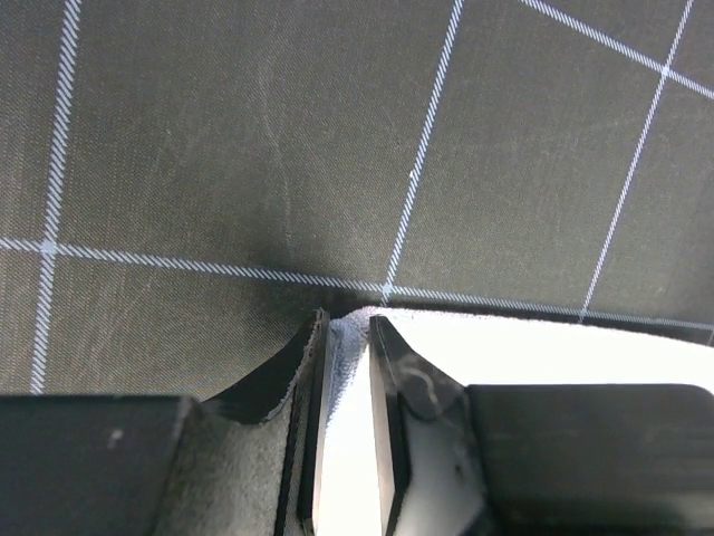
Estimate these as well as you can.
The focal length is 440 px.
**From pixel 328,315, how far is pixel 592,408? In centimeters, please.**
11.6 centimeters

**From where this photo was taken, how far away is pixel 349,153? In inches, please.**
5.6 inches

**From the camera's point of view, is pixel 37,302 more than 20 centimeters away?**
no

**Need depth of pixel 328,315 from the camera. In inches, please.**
5.7 inches

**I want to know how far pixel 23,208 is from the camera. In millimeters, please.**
113 millimeters

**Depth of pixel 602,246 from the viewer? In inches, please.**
7.7 inches

